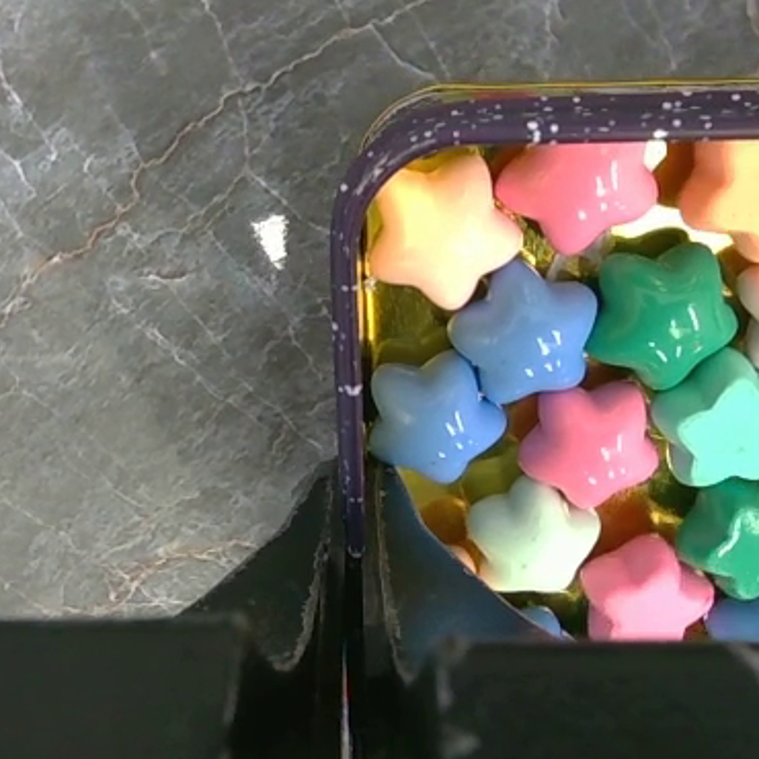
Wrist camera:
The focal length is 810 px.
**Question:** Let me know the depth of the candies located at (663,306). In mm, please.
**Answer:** ~122 mm.

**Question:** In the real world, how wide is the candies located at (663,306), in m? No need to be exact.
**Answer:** ~0.02 m.

